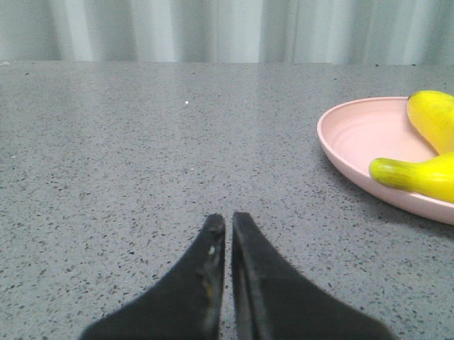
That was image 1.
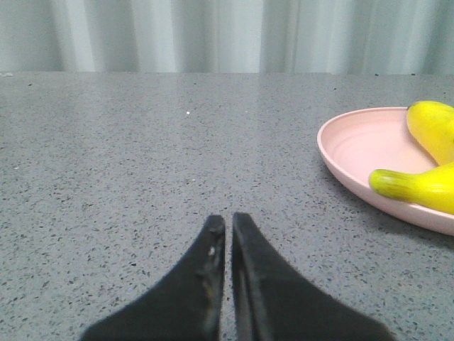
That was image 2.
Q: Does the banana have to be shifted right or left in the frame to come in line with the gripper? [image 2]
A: Left
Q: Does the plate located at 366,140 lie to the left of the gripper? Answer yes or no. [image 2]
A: No
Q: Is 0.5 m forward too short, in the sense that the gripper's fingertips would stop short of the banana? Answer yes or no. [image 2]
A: No
